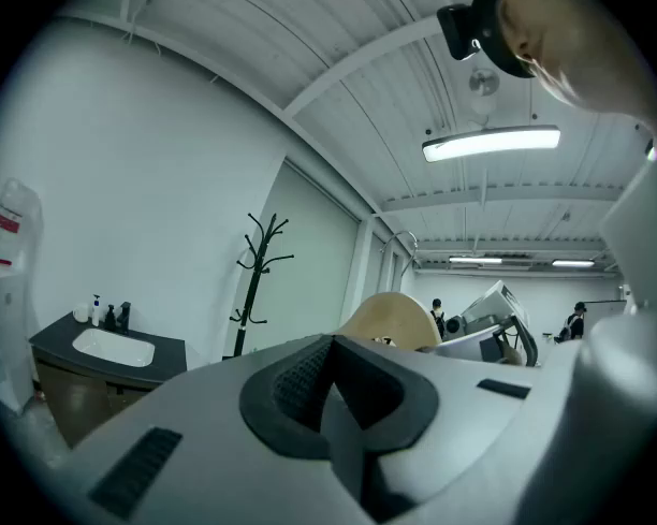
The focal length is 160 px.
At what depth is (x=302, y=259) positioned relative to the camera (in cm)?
180.1

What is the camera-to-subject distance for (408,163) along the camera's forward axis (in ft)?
5.21

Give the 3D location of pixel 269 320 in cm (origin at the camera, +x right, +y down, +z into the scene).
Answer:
(-58.4, 57.9, 151.9)

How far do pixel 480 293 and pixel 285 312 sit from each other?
15.837 feet

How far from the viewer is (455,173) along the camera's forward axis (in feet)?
4.80

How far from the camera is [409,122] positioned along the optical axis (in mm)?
1107

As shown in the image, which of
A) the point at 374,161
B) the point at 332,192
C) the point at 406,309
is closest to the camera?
the point at 406,309

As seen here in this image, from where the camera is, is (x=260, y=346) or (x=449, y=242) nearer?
(x=260, y=346)

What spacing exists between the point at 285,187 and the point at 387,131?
1182 mm

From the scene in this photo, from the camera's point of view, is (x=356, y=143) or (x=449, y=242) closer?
(x=356, y=143)

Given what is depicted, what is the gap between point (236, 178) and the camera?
108.0 centimetres

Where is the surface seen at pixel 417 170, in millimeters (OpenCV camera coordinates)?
(1059, -1111, 1641)

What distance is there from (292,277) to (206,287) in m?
0.87

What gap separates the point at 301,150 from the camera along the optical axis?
1483mm

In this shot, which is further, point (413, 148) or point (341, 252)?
point (341, 252)

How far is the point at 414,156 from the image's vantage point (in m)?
1.46

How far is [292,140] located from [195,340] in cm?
195.5

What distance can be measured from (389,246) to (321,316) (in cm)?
210.3

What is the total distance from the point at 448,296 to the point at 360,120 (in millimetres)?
4637

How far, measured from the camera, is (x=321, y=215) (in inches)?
78.27

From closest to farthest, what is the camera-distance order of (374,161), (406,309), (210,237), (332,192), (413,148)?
1. (406,309)
2. (210,237)
3. (413,148)
4. (374,161)
5. (332,192)

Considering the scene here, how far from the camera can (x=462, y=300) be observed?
3.60 meters

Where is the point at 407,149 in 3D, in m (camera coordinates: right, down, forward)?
(0.833, -1.200, 1.409)
